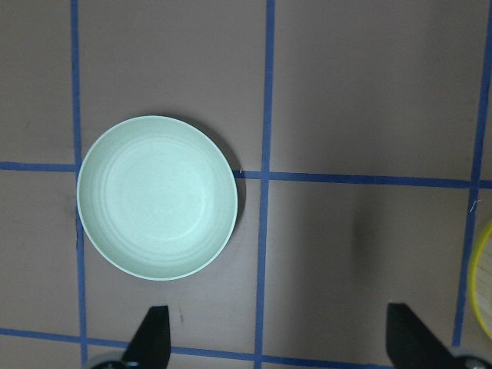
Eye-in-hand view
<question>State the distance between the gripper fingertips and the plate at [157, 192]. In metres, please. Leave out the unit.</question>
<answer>0.321</answer>
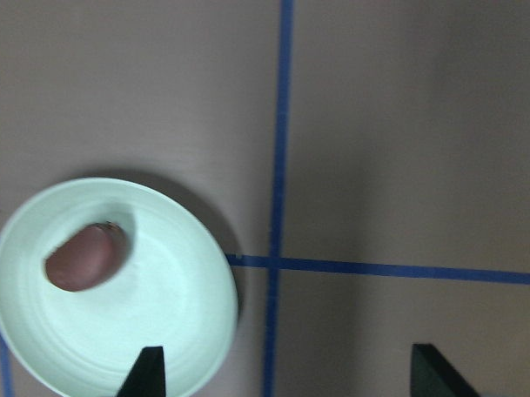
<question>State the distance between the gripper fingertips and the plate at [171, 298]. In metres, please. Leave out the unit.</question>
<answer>0.206</answer>
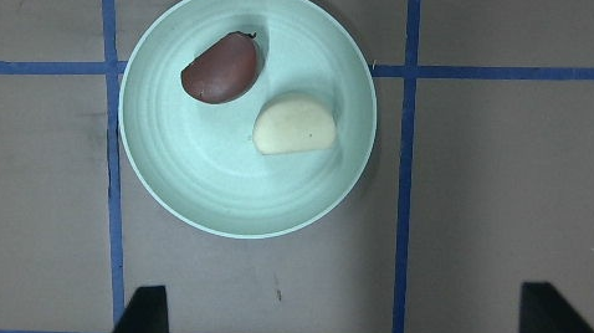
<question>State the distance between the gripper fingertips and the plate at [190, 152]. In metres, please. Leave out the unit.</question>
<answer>0.328</answer>
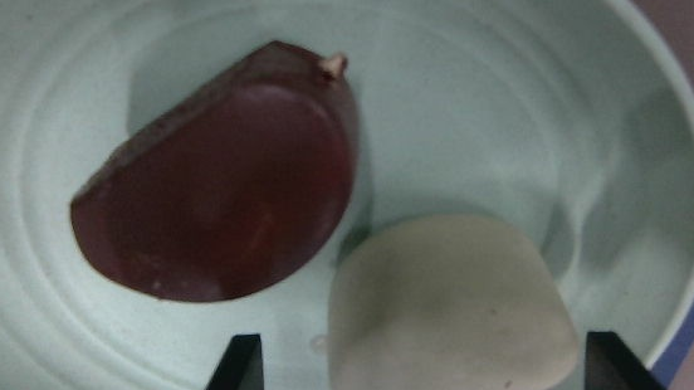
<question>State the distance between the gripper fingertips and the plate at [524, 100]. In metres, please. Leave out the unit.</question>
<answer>0.075</answer>
